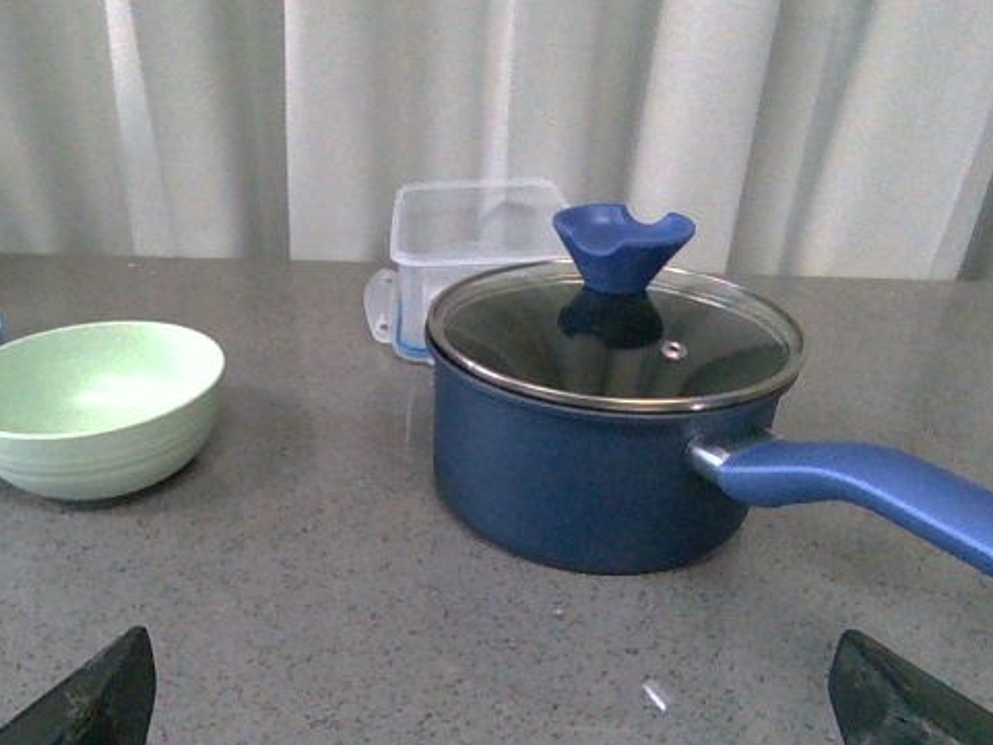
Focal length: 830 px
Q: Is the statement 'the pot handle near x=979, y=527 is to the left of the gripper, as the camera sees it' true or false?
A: False.
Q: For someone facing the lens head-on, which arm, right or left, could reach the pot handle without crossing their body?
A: Left.
